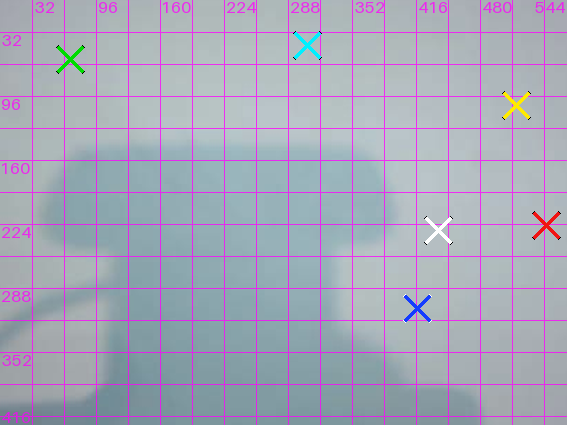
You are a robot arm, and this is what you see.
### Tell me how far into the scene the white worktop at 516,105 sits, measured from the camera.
about 182 millimeters

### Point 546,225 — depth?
about 174 millimeters

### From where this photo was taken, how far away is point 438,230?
about 168 millimeters

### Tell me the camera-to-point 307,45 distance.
about 175 millimeters

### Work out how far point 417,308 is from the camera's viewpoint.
about 162 millimeters

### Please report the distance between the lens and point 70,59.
about 163 millimeters

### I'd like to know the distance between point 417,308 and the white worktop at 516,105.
about 67 millimeters

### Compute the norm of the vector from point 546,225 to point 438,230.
about 31 millimeters

